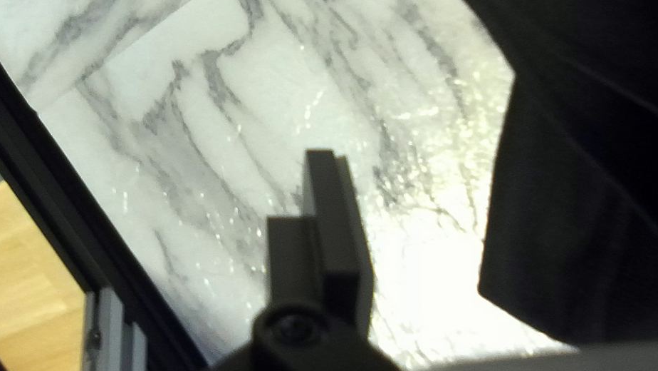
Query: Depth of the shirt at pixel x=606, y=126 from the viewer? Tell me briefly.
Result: It's roughly 20.0cm from the lens.
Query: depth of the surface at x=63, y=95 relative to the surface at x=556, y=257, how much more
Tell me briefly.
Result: That's about 5.9cm.
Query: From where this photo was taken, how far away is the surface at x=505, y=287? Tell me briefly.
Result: Around 23.6cm.
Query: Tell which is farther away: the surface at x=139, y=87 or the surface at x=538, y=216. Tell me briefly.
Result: The surface at x=139, y=87, I'd say.
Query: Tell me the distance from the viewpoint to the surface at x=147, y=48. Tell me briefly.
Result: The surface at x=147, y=48 sits about 25.5cm away.
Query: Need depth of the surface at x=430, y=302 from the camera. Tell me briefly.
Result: I'd say 25.6cm.
